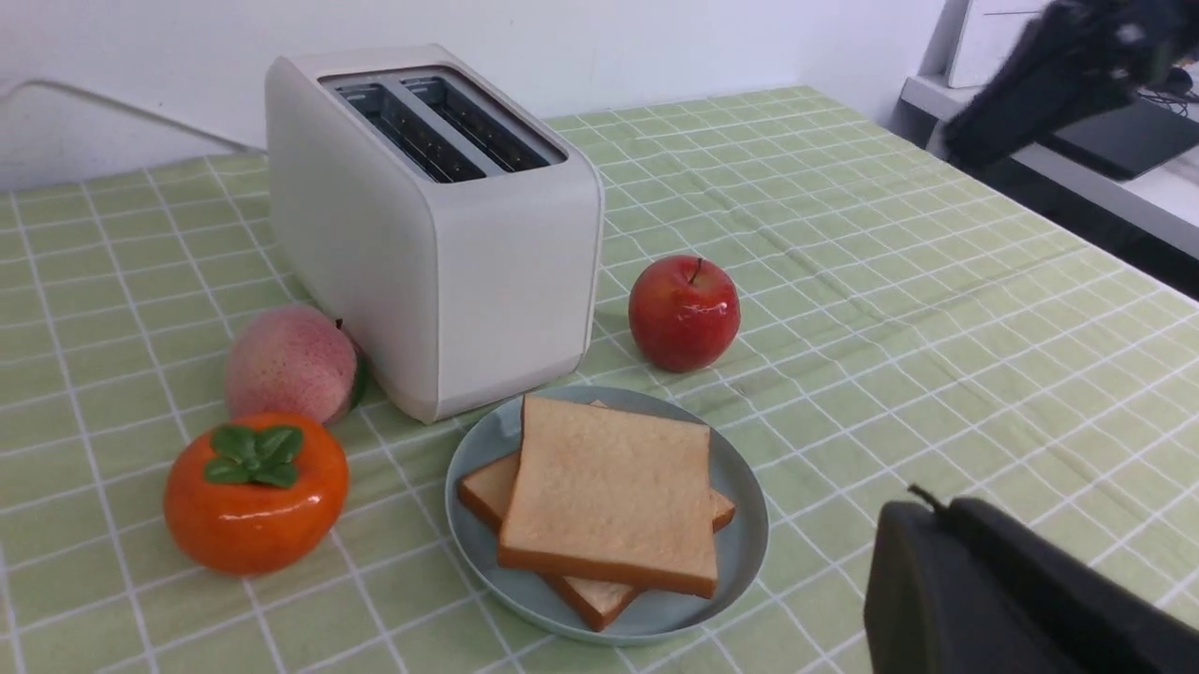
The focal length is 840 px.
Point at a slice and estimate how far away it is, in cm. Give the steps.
Pixel: (610, 506)
Edge pixels: (515, 480), (710, 514)
Size in pixels = √((710 - 515)² + (514 - 480)²) = 198 px
True size ≈ 10.8 cm
Distance = focal length × true size / size in pixels = 840 × 10.8 / 198 = 45.8 cm
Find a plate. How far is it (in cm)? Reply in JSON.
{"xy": [663, 614], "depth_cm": 44.1}
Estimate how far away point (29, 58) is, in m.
0.632
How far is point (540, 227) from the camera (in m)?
0.467
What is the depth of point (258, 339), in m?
0.465
